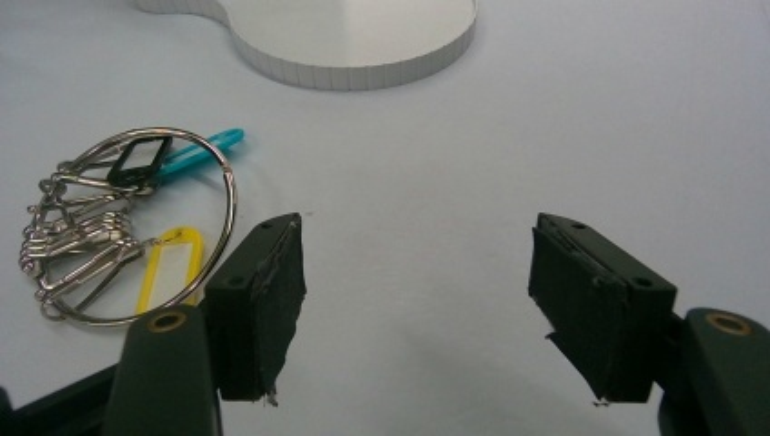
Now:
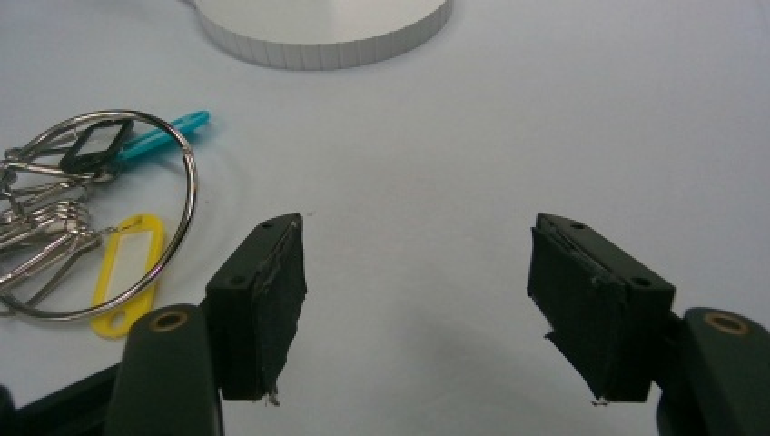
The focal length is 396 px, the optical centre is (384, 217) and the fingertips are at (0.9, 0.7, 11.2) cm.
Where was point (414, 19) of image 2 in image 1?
[440, 44]
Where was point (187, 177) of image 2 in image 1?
[228, 193]
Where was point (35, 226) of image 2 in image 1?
[84, 236]
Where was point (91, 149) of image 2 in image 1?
[136, 164]
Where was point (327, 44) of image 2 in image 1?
[356, 67]
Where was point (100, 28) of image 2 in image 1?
[140, 47]
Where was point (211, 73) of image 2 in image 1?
[244, 92]
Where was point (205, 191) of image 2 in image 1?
[241, 206]
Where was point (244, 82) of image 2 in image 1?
[275, 101]
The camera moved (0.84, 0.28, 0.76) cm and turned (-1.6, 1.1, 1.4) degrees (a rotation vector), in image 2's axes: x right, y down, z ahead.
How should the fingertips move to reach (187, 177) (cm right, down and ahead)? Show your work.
Same point in image 1: (228, 193)
Lens distortion: small
Without the rotation = (228, 193) rotated by (1.6, -1.1, -1.4) degrees = (218, 186)
Disparity in x = 218 - 187 = 31 px
Pixels from centre = 218 - 384 = -166 px
Depth = (focal length * move right - pixels from centre * move ahead) / disparity = (396 * 0.84 - (-166) * 0.76) / 31 = (332.64 - (-126.16)) / 31 = 458.8 / 31 = 14.8 cm
Right of the camera = (x - centre x) * depth / focal length = (187 - 384) * 14.8 / 396 = -7.4 cm
Down from the camera = (y - centre y) * depth / focal length = (177 - 217) * 14.8 / 396 = -1.5 cm
Offset = (right, down, depth) - fingertips = (-7.4, -1.5, 14.8) - (0.9, 0.7, 11.2) = (-8.3, -2.2, 3.6) cm
Would the fingertips close on that exact spot? no
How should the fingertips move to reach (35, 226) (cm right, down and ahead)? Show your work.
Same point in image 1: (84, 236)
Lens distortion: small
Without the rotation = (84, 236) rotated by (1.6, -1.1, -1.4) degrees = (73, 233)
Disparity in x = 73 - 35 = 38 px
Pixels from centre = 73 - 384 = -311 px
Depth = (focal length * move right - pixels from centre * move ahead) / disparity = (396 * 0.84 - (-311) * 0.76) / 38 = (332.64 - (-236.36)) / 38 = 569 / 38 = 15.0 cm
Right of the camera ~ -13.4 cm
Down from the camera ~ 0.3 cm
Offset = (right, down, depth) - fingertips = (-13.4, 0.3, 15.0) - (0.9, 0.7, 11.2) = (-14.3, -0.4, 3.8) cm
Would the fingertips close on that exact spot? no
